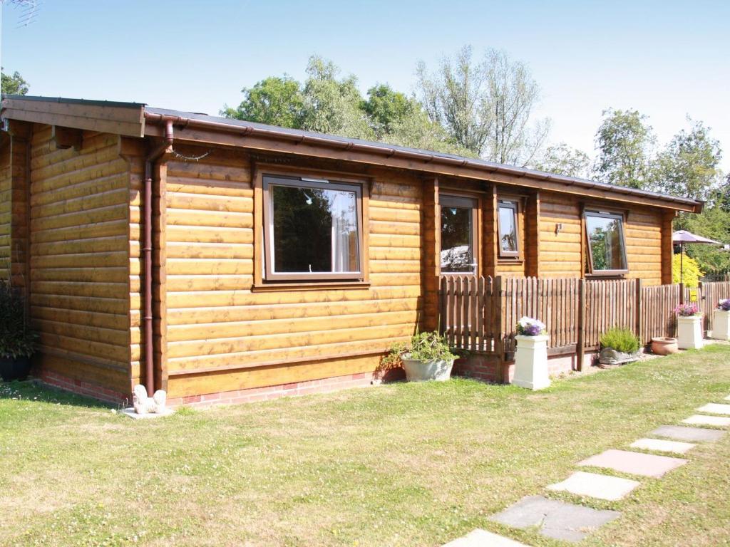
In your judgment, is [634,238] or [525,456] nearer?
[525,456]

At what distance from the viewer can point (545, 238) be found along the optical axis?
11.9 metres

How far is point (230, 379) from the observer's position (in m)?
7.42

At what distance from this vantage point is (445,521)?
3.71 meters

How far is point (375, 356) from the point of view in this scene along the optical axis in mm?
8938

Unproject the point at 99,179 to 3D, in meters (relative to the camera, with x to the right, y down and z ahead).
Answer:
(-3.09, -1.09, 7.55)

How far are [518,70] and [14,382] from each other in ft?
118

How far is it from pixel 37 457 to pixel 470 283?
579 cm

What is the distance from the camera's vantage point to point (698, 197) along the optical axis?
113ft

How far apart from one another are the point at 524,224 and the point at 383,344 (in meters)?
4.18

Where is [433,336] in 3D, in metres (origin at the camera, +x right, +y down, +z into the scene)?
(0.97, 0.90, 9.23)

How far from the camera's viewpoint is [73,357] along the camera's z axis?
26.5 feet

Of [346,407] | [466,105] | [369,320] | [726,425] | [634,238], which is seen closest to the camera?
[726,425]

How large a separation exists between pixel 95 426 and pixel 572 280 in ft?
22.8

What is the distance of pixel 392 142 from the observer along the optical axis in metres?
34.2

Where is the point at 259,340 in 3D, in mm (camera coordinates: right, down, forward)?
(-1248, 794, 7652)

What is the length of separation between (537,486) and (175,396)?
417cm

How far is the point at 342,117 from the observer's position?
117 ft

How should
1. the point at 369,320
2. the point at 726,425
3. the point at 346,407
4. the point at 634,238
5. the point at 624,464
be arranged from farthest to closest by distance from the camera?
1. the point at 634,238
2. the point at 369,320
3. the point at 346,407
4. the point at 726,425
5. the point at 624,464

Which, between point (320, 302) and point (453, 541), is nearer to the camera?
point (453, 541)

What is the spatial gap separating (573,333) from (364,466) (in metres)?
6.02

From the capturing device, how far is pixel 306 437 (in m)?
5.81

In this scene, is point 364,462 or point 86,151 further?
point 86,151
